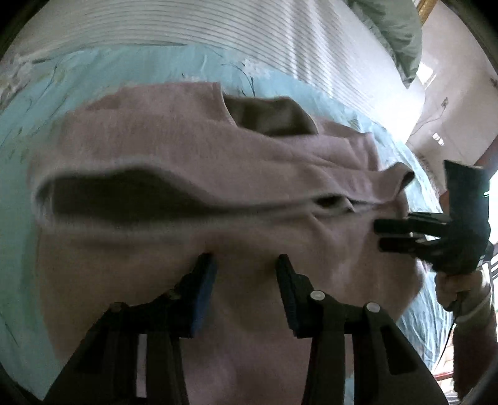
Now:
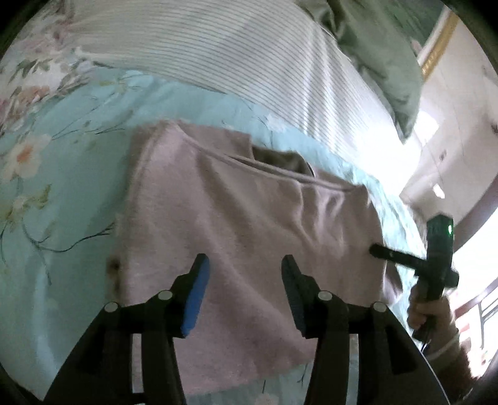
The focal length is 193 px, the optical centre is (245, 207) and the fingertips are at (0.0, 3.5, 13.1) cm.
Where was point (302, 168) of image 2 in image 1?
[298, 116]
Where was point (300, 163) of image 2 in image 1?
[294, 110]
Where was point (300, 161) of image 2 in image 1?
[295, 107]
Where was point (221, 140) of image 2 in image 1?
[180, 96]
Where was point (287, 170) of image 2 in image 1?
[277, 121]
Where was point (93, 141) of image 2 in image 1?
[26, 148]
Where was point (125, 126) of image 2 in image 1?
[58, 114]
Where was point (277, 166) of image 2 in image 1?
[263, 118]
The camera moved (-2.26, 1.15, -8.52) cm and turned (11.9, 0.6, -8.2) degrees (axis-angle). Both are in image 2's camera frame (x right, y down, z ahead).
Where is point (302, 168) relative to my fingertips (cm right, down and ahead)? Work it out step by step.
Same point in image 1: (298, 116)
Lens distortion: too large to triangulate
Estimated depth ≈ 33.0 cm
Right of the camera ≈ 10.2 cm
Down from the camera ≈ -7.1 cm
Offset = (right, down, depth) - fingertips = (10.2, -7.1, 33.0) - (0.0, 3.5, 13.1) = (10.2, -10.6, 19.9) cm
If I closed now, would that point be between the fingertips? no
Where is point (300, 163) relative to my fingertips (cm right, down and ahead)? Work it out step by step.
Same point in image 1: (294, 110)
Lens distortion: too large to triangulate
Estimated depth ≈ 33.0 cm
Right of the camera ≈ 9.9 cm
Down from the camera ≈ -7.9 cm
Offset = (right, down, depth) - fingertips = (9.9, -7.9, 33.0) - (0.0, 3.5, 13.1) = (9.9, -11.4, 19.9) cm
If I closed now, would that point be between the fingertips? no
